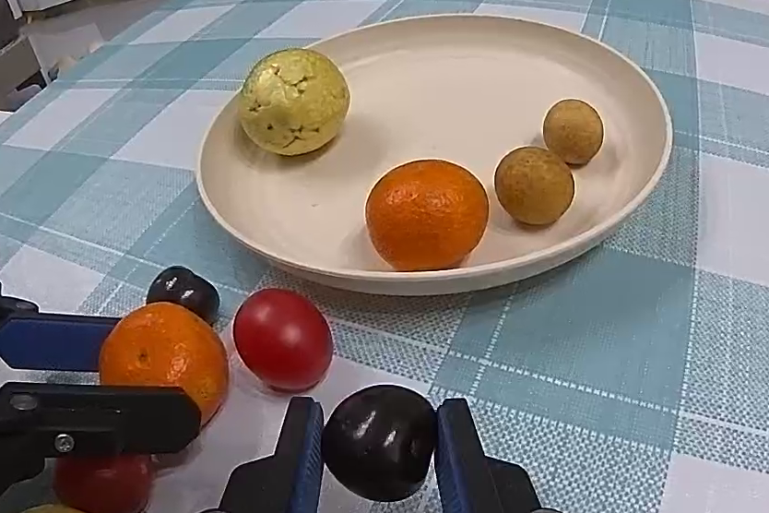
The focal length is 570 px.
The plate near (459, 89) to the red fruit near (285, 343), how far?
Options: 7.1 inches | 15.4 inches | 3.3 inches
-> 7.1 inches
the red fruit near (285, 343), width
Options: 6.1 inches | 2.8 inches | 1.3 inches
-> 1.3 inches
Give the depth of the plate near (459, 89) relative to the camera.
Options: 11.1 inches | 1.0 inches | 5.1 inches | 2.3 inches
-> 11.1 inches
